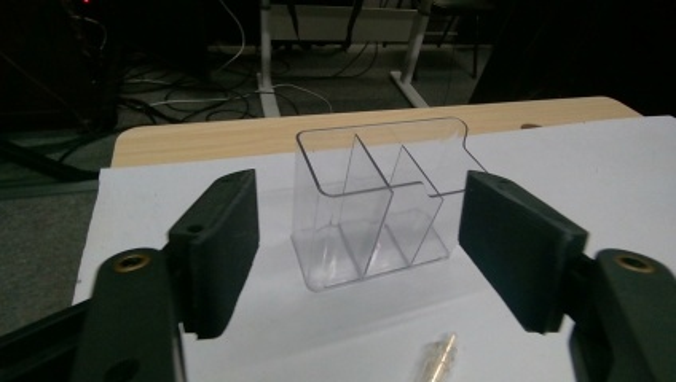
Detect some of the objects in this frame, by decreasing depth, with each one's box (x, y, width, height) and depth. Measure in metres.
black cable: [215, 64, 40, 25], 1.721 m
black cable: [163, 88, 65, 25], 1.560 m
white metal frame: [258, 0, 174, 118], 1.559 m
black cable: [120, 99, 62, 25], 1.404 m
white paper sheet: [75, 116, 601, 266], 0.407 m
clear plastic organizer: [292, 118, 189, 173], 0.200 m

